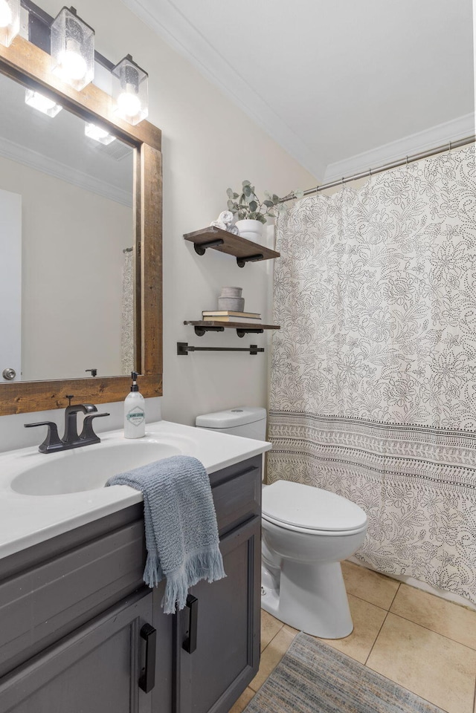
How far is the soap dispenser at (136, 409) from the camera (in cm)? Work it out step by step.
Endpoints: (134, 371), (134, 438)
Real size ≈ 22.4 cm
Size in the image = 438 − 371 = 67 px
Focal length ≈ 360 px
Distance from the camera = focal length × real size / size in the image = 360 × 22.4 / 67 = 120.4 cm
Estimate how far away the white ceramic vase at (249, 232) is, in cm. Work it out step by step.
Endpoints: (236, 226), (264, 226)
Real size ≈ 13.6 cm
Size in the image = 264 − 236 = 28 px
Distance from the camera = focal length × real size / size in the image = 360 × 13.6 / 28 = 174.9 cm
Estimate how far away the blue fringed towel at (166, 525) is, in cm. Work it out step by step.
Endpoints: (128, 471), (183, 609)
Real size ≈ 33.1 cm
Size in the image = √((183 − 128)² + (609 − 471)²) = 149 px
Distance from the camera = focal length × real size / size in the image = 360 × 33.1 / 149 = 80.0 cm
